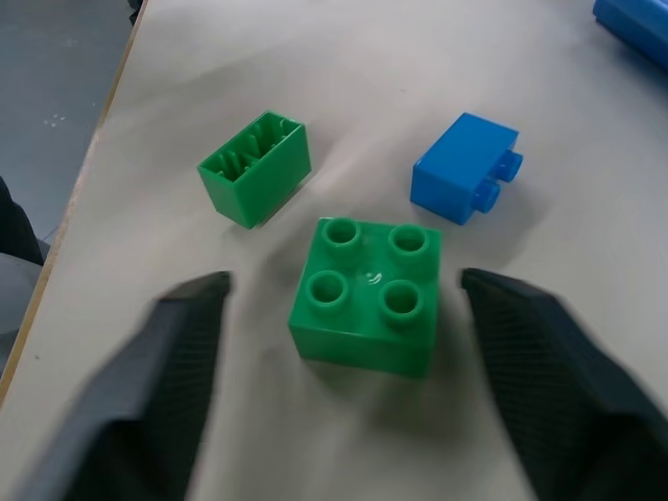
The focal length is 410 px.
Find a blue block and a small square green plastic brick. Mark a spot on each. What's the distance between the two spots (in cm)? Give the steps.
Blue block: at (455, 176), depth ≈ 12.0 cm
Small square green plastic brick: at (365, 308), depth ≈ 9.2 cm
Difference in the image plane ≈ 4.5 cm
Depth difference = 12.0 - 9.2 = 2.8 cm
Straight-line distance = sqrt(difference in the image plane^2 + depth difference^2) = sqrt(4.5^2 + 2.8^2) = 5.3 cm
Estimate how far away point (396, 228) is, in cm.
10.0
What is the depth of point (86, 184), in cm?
15.3
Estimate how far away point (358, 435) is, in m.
0.093
